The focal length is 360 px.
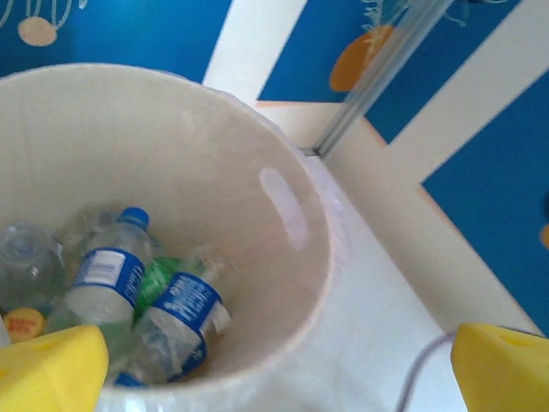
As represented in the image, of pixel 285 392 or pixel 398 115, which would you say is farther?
pixel 398 115

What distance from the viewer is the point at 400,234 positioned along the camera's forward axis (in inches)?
32.15

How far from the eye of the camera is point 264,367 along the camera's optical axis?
194 mm

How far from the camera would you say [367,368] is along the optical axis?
0.58 m

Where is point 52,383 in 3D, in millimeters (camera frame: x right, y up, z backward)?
(-46, -37, -73)

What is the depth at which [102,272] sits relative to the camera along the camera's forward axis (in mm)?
305

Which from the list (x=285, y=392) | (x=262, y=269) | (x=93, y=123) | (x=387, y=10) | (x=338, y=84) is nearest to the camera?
(x=93, y=123)

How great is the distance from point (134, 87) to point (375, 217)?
668 mm

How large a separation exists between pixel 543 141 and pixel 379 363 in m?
0.45

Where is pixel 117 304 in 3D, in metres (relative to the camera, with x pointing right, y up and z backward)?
(-0.130, -0.082, -0.298)

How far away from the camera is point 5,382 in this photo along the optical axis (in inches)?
2.57

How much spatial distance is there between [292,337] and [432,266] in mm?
645

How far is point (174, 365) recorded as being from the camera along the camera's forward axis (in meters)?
0.30

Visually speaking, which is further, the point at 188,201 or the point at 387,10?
the point at 387,10

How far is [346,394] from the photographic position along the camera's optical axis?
0.54m

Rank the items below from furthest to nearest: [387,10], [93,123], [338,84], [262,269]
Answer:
[338,84] → [387,10] → [262,269] → [93,123]

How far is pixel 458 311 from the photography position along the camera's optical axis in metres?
0.74

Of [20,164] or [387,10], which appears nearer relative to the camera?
[20,164]

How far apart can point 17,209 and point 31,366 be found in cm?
28.5

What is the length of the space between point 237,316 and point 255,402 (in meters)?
0.17

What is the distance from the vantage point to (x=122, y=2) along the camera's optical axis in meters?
0.42

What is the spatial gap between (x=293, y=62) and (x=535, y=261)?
54.9cm

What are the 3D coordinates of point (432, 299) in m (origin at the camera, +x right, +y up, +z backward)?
(0.341, -0.201, -0.779)
